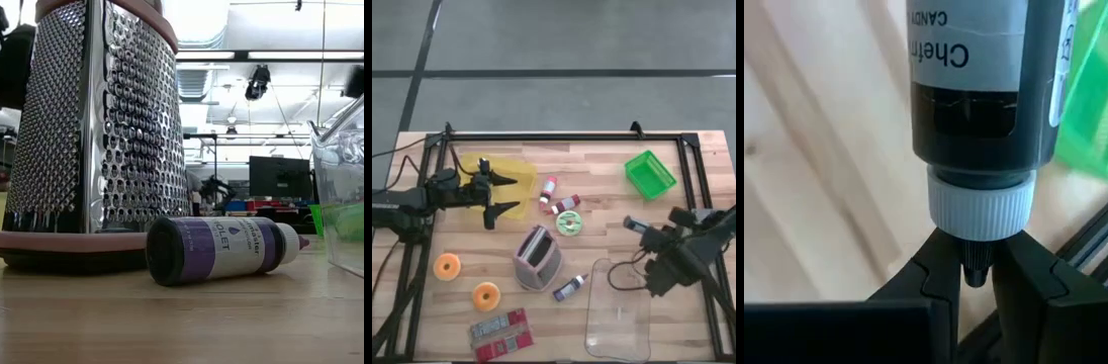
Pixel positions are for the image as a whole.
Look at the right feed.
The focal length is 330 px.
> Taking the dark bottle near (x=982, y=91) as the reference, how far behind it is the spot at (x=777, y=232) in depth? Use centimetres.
Roughly 14.3 cm farther from the camera.
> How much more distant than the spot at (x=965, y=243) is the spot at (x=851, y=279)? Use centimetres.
14.4 cm.
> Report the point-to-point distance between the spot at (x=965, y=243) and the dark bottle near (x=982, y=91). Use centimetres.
I get 3.9 cm.
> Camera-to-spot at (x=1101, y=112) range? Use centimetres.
Roughly 32.9 cm.
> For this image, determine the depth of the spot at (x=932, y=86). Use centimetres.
6.9 cm or so.
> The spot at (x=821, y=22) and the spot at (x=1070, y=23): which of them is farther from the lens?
The spot at (x=821, y=22) is more distant.
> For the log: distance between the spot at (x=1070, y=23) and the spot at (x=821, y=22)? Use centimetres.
19.1 cm or so.
